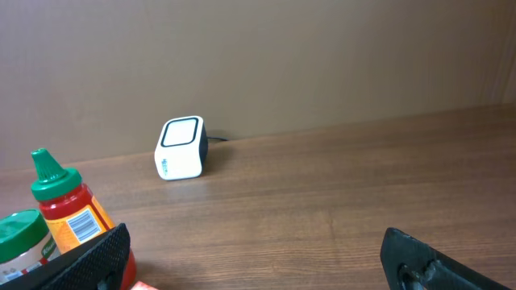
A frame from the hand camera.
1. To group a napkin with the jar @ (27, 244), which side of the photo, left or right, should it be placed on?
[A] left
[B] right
A
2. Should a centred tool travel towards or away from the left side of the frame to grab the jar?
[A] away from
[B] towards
B
